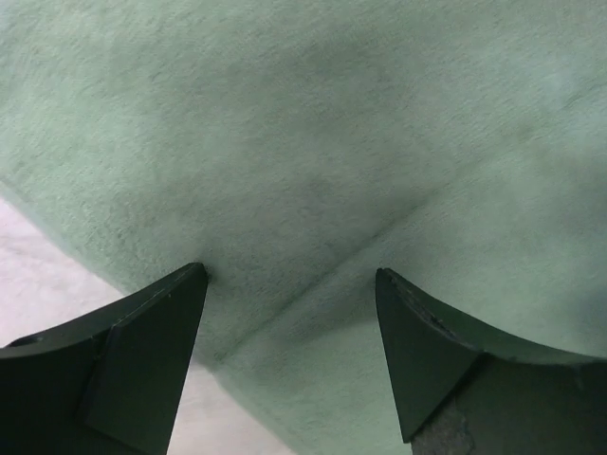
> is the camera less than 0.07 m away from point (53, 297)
No
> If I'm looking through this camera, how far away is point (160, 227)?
Approximately 14.4 cm
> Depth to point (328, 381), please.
Approximately 17.8 cm
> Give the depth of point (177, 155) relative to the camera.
Approximately 13.5 cm
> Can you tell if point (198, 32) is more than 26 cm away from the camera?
No
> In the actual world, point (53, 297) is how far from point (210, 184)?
Approximately 8.1 cm
